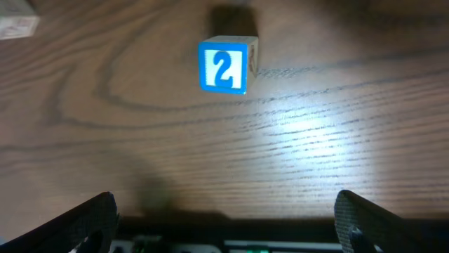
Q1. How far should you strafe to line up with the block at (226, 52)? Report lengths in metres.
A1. Right 0.002 m.

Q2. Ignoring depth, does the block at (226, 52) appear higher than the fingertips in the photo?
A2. Yes.

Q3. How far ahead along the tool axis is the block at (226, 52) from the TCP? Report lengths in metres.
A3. 0.060 m.

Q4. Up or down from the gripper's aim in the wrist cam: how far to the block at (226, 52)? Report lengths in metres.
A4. Up 0.055 m.

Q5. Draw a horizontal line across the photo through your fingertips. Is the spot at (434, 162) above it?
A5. Yes.

